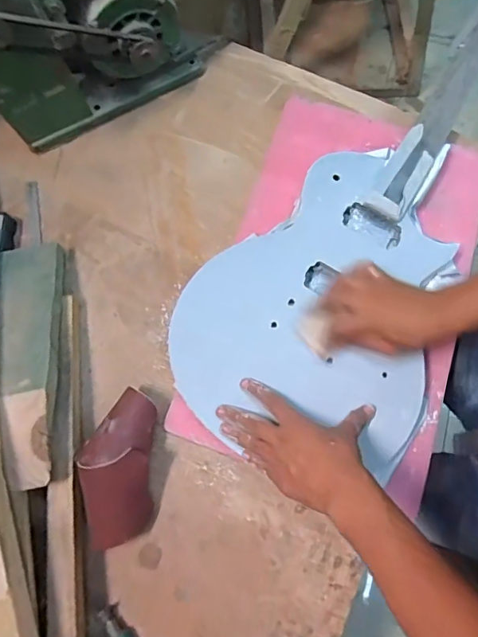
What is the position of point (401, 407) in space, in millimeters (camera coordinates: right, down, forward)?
(198, 103, 545)

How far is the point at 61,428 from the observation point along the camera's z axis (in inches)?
22.69

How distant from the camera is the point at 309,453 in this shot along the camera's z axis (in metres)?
0.467

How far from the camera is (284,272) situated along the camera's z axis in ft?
1.920

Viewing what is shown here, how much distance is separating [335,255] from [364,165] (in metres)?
0.144

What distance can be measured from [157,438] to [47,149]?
45.6 cm

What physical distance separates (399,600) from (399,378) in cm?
24.8

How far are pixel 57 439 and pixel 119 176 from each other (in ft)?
1.244

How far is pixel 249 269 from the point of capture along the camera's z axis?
0.585m

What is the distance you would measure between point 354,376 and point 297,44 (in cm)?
141.2

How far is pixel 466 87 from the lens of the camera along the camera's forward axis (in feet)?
2.027

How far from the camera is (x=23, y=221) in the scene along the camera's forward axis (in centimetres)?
65.8

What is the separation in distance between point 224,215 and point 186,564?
0.456 m

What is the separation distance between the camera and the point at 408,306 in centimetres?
48.3

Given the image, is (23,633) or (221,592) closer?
(23,633)

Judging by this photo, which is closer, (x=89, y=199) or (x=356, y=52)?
(x=89, y=199)

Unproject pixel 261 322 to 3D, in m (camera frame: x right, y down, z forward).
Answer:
(0.030, 0.001, 0.566)

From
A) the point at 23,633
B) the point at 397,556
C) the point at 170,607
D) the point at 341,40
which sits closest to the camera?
the point at 397,556

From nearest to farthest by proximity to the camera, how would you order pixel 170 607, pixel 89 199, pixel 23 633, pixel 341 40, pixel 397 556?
pixel 397 556 → pixel 23 633 → pixel 170 607 → pixel 89 199 → pixel 341 40

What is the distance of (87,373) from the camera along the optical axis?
0.621 m

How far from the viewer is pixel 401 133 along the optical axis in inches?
25.59

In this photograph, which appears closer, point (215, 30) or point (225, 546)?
point (225, 546)

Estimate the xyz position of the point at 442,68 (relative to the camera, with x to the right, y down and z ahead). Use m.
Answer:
(0.739, -0.907, 1.465)
